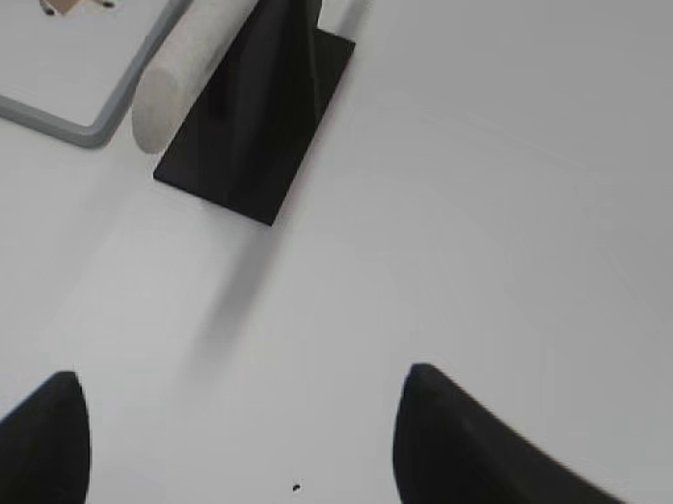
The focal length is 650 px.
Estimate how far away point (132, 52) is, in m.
0.42
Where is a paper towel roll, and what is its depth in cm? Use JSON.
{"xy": [192, 66], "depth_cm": 23.8}
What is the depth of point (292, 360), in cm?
34.7
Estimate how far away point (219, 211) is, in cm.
38.2
